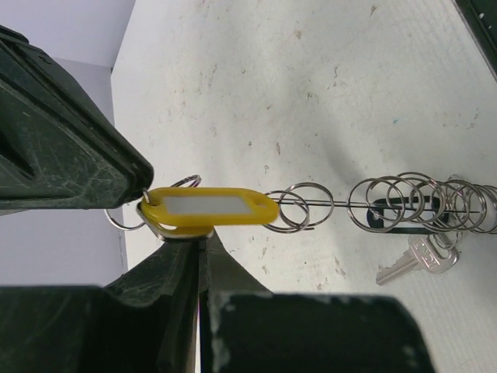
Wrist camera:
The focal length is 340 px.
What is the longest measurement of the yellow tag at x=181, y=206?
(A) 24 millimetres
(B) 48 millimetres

B

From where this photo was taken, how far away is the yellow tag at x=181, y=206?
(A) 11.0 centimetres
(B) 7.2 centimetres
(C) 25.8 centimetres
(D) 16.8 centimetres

A

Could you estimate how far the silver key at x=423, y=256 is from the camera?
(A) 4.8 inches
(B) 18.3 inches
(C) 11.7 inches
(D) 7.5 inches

D

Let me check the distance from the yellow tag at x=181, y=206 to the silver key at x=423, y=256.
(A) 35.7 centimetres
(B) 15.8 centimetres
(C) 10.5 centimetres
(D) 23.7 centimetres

B

